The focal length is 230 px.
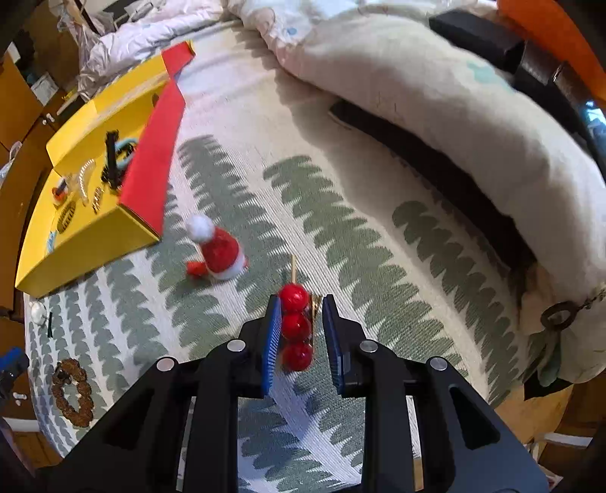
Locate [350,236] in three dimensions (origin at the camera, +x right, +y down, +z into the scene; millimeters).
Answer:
(39, -5, 173)

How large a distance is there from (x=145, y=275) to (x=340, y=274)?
164 millimetres

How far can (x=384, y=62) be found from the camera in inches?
5.55

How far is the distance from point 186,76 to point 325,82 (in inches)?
12.09

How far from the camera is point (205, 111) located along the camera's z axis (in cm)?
26.5

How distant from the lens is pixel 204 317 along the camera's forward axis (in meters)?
0.160

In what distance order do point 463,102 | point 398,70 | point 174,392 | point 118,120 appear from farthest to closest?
point 118,120 → point 398,70 → point 463,102 → point 174,392

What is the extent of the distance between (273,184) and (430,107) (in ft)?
0.470

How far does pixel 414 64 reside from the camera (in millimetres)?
125

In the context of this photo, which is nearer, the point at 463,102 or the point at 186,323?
the point at 463,102

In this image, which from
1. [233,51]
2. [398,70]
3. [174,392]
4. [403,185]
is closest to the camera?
[174,392]

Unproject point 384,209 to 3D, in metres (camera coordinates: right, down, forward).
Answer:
(0.072, -0.029, 0.186)

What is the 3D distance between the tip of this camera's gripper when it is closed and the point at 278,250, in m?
0.055

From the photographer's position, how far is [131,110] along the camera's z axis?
0.258 meters

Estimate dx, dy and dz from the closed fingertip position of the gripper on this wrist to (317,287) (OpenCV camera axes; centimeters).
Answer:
(1.2, -0.7, 2.9)

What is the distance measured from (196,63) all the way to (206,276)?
1.455 feet

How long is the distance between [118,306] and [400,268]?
0.819 ft

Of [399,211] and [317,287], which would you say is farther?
[399,211]

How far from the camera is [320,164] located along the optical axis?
0.208 m

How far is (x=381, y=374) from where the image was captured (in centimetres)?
6.3

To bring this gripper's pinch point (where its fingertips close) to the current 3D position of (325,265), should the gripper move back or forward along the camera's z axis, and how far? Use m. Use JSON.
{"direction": "forward", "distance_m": 0.035}

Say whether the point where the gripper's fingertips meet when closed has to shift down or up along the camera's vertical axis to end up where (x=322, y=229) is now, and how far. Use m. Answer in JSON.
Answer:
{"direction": "up", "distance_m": 0.047}

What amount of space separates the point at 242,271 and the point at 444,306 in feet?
0.499

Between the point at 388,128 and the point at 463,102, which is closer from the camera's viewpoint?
the point at 463,102

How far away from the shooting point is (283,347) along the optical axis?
0.476 feet

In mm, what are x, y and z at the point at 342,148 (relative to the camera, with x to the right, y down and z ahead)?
(43, -95, 219)

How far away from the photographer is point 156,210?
0.176 metres
